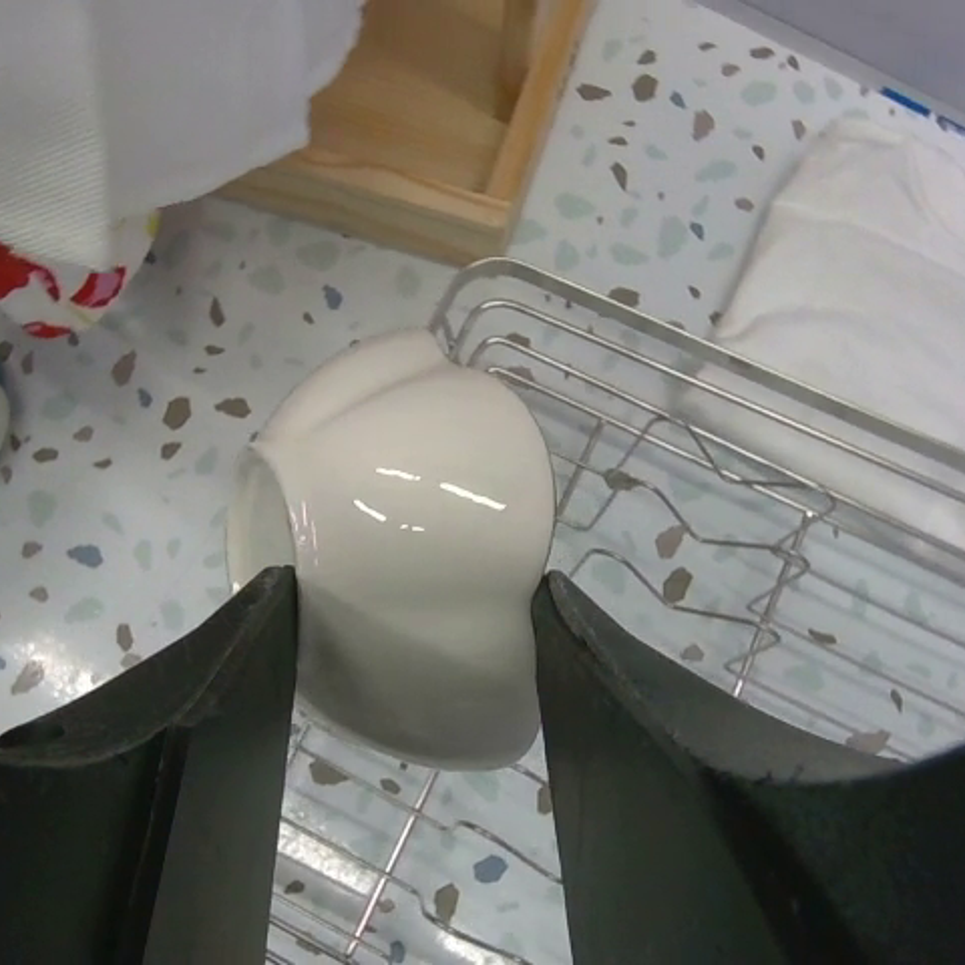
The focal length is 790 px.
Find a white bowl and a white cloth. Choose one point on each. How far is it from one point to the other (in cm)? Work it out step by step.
White bowl: at (397, 481), depth: about 13.8 cm
White cloth: at (897, 282), depth: about 40.9 cm
Difference in the image plane: about 27.5 cm
Depth difference = 40.9 - 13.8 = 27.1 cm
Distance = sqrt(difference in the image plane^2 + depth difference^2) = sqrt(27.5^2 + 27.1^2) = 38.6 cm
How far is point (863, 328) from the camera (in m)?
0.405
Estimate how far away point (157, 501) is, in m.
0.415
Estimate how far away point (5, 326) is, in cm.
43.8
